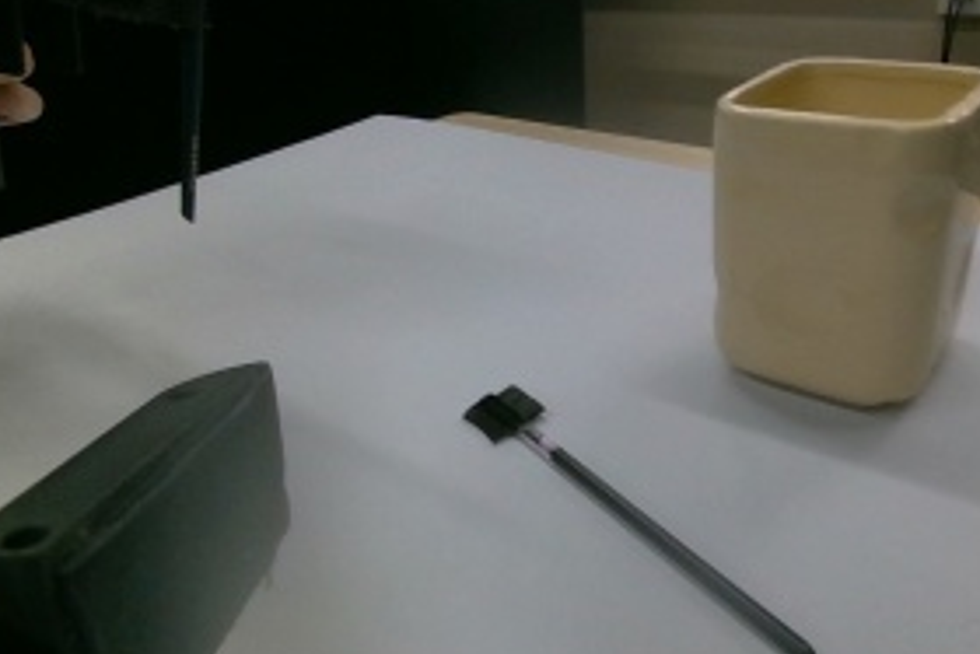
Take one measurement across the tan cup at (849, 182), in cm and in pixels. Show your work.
Physical size ≈ 13.4 cm
Edges: (830, 398), (861, 60)
Size in the image = √((861 - 830)² + (398 - 60)²) = 339 px
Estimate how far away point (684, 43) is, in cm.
168.9
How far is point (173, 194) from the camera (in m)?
0.59
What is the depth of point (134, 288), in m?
0.44
